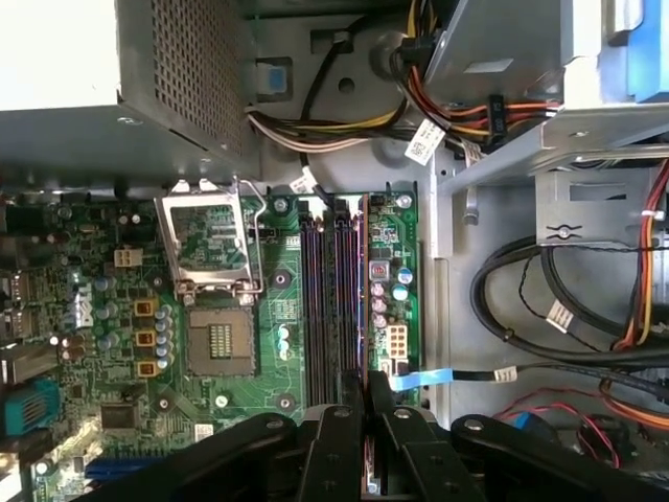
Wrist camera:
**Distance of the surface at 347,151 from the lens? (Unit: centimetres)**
25cm

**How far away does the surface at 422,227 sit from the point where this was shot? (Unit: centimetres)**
25cm

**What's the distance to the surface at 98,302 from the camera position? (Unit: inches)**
10in

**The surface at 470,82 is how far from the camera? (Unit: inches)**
8in

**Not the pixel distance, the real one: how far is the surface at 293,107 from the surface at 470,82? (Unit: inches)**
4in

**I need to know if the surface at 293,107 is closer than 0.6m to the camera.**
Yep

